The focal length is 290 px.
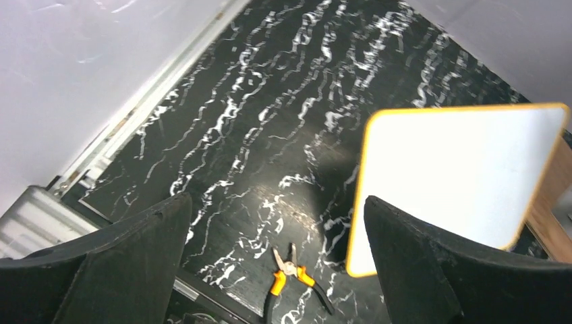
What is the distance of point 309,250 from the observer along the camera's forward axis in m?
0.50

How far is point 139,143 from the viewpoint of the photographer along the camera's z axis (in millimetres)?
467

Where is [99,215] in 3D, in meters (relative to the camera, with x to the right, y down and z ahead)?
(-0.274, 0.077, 0.436)

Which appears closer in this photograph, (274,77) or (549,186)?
(274,77)

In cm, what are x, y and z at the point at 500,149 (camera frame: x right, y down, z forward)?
(33.7, -2.4, 44.2)

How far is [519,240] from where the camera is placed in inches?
23.50

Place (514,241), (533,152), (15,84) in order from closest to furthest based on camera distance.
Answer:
(15,84) → (533,152) → (514,241)

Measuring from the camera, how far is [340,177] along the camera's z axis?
53.2 centimetres

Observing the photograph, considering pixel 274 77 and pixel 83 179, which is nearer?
pixel 83 179

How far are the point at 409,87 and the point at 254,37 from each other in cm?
33.1

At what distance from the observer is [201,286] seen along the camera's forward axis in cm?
44.8

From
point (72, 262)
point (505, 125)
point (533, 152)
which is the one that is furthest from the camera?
point (533, 152)

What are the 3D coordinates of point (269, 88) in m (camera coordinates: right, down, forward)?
(-0.021, -0.139, 0.533)

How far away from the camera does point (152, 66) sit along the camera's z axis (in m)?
0.48

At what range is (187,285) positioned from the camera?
0.44 meters

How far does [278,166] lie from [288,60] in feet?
0.68

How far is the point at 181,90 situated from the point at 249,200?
0.22 m

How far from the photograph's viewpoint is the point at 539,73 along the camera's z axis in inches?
24.49

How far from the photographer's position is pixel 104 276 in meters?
0.08

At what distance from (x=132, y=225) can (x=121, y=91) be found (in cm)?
43.5

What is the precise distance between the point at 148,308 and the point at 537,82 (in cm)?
85.0

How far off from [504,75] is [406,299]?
780 mm

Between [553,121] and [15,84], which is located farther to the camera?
[553,121]
